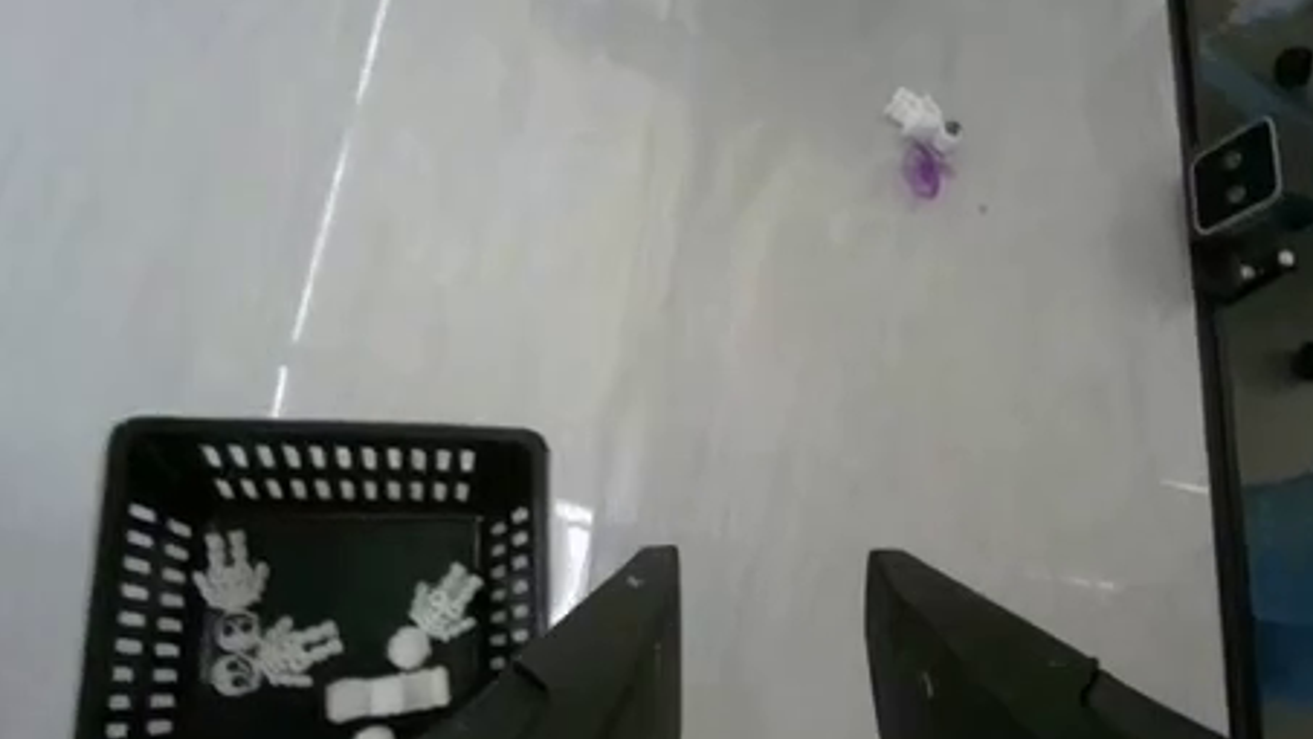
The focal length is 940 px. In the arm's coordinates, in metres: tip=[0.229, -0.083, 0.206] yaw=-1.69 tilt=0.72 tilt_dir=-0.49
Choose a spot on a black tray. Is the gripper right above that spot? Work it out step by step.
Black tray: pixel (323, 592)
Going straight down, the gripper lands at: (523, 678)
Offset right in the picture ~ -0.063 m
Offset up in the picture ~ 0.024 m
Picture right, in the arm's axes = (cos(yaw), sin(yaw)) = (cos(-1.69), sin(-1.69)) = (-0.119, -0.993)
Picture up, in the arm's axes = (-sin(yaw), cos(yaw)) = (0.993, -0.119)
Move = offset right * picture right + offset up * picture up = -0.063 * (-0.119, -0.993) + 0.024 * (0.993, -0.119) = (0.031, 0.060) m
Goal = tip + move = (0.229, -0.083) + (0.031, 0.060) = (0.260, -0.023) m
Distance to move = sqrt(0.031**2 + 0.060**2) = 0.068 m
Lined up (within 0.02 m)? 0.068 >= 0.02, so no
